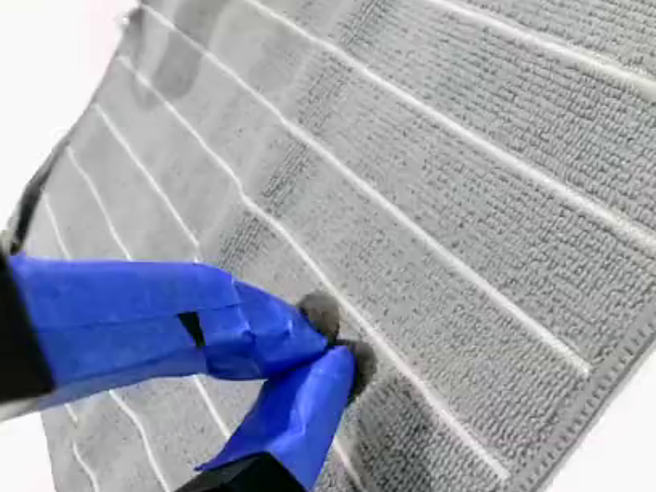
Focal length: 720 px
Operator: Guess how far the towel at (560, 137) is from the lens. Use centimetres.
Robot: About 14.5 centimetres.
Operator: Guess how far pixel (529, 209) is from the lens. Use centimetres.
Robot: About 14.9 centimetres.
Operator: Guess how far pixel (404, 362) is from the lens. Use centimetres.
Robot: About 16.2 centimetres.
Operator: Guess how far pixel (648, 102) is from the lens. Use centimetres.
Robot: About 13.5 centimetres.
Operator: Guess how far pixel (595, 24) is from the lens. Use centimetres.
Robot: About 15.3 centimetres.
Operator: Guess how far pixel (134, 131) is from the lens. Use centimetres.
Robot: About 31.0 centimetres.
